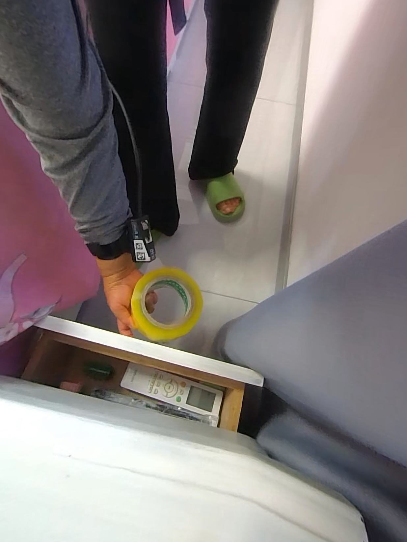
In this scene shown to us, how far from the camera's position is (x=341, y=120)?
507mm

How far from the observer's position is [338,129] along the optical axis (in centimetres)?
51.5

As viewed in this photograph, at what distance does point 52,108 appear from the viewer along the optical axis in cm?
21.4

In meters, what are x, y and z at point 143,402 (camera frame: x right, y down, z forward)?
(-0.108, 0.239, 0.439)

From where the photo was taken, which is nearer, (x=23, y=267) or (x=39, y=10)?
(x=39, y=10)

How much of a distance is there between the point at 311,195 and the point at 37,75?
0.548 metres

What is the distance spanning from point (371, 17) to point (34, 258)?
0.752 m

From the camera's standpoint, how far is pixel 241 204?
73.5 cm

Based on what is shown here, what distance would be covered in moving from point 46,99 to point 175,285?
290mm

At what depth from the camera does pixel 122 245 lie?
36.9cm

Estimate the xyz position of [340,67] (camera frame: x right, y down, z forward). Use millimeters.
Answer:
(320, -476, 566)

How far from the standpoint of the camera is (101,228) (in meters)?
0.333

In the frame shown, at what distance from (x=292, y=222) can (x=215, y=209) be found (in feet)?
0.719

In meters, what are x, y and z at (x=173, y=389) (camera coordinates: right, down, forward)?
(-0.057, 0.224, 0.455)

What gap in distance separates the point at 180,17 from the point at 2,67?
0.332 meters

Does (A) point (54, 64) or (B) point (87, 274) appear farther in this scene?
(B) point (87, 274)

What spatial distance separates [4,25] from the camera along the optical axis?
0.511ft

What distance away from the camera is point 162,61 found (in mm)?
397

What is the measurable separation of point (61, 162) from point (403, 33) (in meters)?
0.525

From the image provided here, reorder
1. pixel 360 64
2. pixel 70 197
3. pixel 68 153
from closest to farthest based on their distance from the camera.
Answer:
pixel 68 153 < pixel 70 197 < pixel 360 64

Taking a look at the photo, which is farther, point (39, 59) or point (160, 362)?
point (160, 362)

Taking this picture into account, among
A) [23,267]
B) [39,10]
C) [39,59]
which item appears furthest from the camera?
[23,267]

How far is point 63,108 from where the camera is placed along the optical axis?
0.720ft
